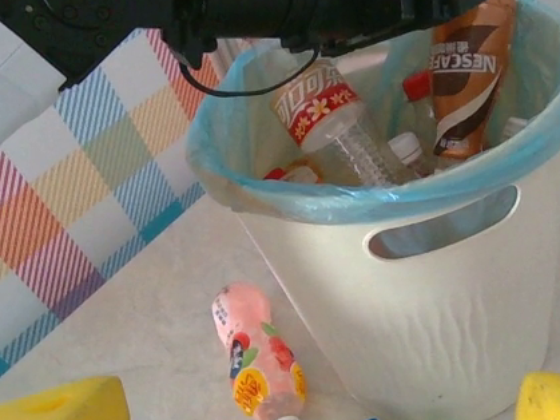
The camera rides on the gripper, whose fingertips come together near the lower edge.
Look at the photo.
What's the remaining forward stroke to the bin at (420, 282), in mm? 192 mm.
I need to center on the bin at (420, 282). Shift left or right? Right.
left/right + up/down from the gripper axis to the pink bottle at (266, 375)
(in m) 0.045 m left, 0.283 m down.
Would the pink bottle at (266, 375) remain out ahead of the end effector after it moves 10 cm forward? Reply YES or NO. YES.
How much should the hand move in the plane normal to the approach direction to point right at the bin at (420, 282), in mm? 62 mm right, 108 mm down.
